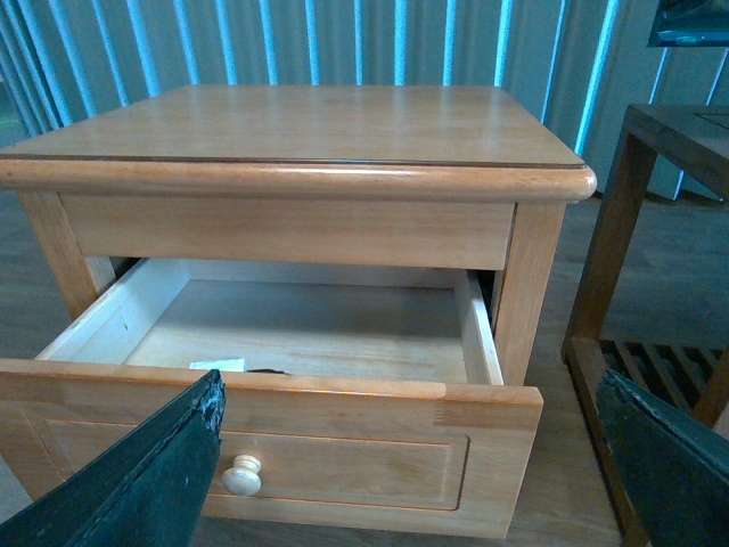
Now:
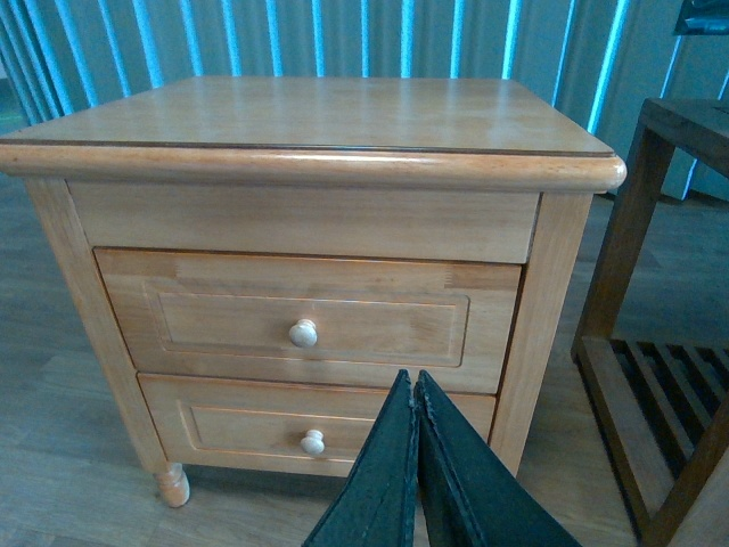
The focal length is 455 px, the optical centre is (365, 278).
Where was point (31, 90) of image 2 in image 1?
[27, 96]
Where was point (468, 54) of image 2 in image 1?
[461, 57]
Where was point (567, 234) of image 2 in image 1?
[543, 241]
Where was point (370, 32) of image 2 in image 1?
[363, 37]
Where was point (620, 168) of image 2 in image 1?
[590, 179]
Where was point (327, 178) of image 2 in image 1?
[310, 190]
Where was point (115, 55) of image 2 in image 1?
[111, 60]
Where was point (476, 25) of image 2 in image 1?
[468, 29]
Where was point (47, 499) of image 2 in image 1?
hidden
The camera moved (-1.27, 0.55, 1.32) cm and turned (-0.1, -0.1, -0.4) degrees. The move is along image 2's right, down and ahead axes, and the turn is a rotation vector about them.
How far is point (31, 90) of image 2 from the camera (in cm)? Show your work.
In image 1: (27, 96)
Lens distortion: small
Corrected for the turn = (27, 96) rotated by (0.1, 0.1, 0.4) degrees = (29, 93)
Disparity in y = 93 - 90 = 3 px, too small to triangulate
Estimated depth ≈ 169.5 cm
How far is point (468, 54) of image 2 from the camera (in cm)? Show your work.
In image 1: (461, 57)
Lens distortion: small
Corrected for the turn = (461, 57) rotated by (0.1, 0.1, 0.4) degrees = (463, 57)
Disparity in x = 463 - 468 = -5 px, too small to triangulate
Estimated depth ≈ 143.8 cm
